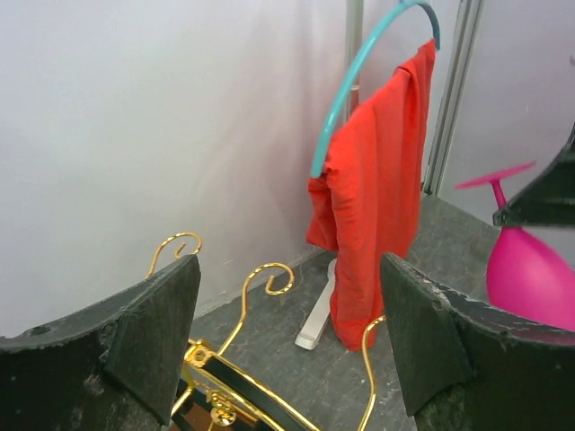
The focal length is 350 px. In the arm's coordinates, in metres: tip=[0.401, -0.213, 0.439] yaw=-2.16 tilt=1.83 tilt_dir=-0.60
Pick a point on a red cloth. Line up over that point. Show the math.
Red cloth: at (366, 193)
Where the gripper would land: (303, 425)
Offset right in the image: about 0.081 m
Offset up in the image: about 0.233 m
Image right, in the arm's axes = (cos(yaw), sin(yaw)) = (cos(-2.16), sin(-2.16)) = (-0.556, -0.831)
Image up, in the arm's axes = (-sin(yaw), cos(yaw)) = (0.831, -0.556)
Move = offset right * image right + offset up * image up = 0.081 * (-0.556, -0.831) + 0.233 * (0.831, -0.556) = (0.149, -0.197) m
Goal = tip + move = (0.401, -0.213) + (0.149, -0.197) = (0.550, -0.410) m
Length of the move = sqrt(0.149^2 + (-0.197)^2) = 0.247 m
Already lined up (within 0.02 m)? 0.247 >= 0.02, so no
